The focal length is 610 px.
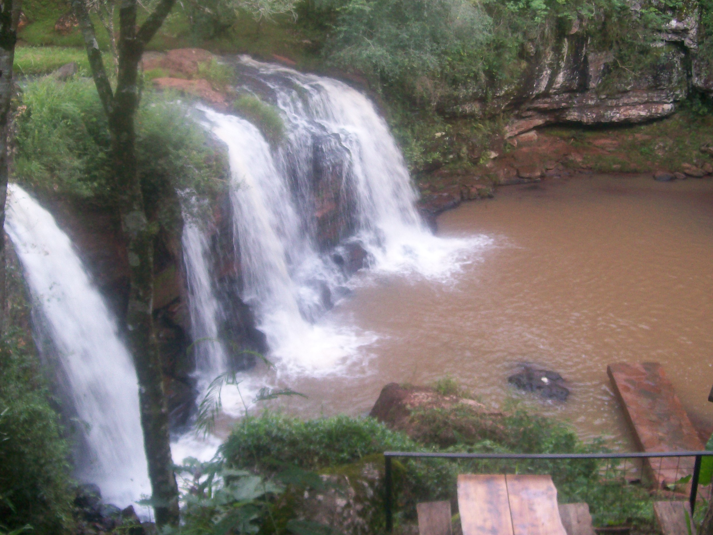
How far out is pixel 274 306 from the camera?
32.9 ft

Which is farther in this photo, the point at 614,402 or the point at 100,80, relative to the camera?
the point at 614,402

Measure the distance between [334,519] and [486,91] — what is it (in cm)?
1398

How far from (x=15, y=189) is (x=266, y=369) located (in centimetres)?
405

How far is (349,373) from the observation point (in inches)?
349

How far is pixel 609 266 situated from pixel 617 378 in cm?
409

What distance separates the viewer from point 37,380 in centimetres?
550

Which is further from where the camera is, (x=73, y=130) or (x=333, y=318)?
(x=333, y=318)

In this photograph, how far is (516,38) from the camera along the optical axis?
51.5 ft

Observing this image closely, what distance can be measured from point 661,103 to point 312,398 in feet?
48.6

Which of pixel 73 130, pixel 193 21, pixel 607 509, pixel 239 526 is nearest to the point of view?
pixel 239 526

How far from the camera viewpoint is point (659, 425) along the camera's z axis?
7.38 meters

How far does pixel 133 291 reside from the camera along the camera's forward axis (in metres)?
4.20

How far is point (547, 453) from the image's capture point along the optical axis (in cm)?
568

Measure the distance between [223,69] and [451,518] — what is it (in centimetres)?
1071

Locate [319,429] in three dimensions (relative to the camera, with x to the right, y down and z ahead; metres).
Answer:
(-0.32, 1.43, 5.45)

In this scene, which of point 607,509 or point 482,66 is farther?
point 482,66

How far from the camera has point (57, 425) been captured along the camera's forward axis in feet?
17.9

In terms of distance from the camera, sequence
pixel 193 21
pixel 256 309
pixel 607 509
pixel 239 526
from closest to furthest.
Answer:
pixel 239 526 → pixel 607 509 → pixel 256 309 → pixel 193 21

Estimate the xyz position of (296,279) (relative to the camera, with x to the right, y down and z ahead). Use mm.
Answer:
(-1051, 205, 10794)

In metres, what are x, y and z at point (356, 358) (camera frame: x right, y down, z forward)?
(0.00, 1.36, 9.17)

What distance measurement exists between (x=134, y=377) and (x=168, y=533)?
4.80m

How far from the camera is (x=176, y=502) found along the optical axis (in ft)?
14.2
